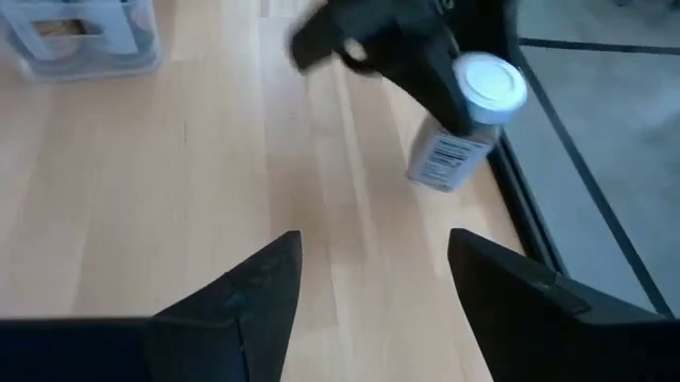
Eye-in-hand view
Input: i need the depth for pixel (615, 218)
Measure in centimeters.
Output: About 154.3 cm.
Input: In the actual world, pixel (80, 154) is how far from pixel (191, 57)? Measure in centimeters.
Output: About 15.0 cm.
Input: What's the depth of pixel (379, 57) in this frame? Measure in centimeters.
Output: About 19.1 cm.
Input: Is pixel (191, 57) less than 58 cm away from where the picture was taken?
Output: Yes.
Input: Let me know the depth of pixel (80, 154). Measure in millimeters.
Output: About 298 mm.
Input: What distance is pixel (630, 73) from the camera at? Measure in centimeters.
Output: About 210.7 cm.
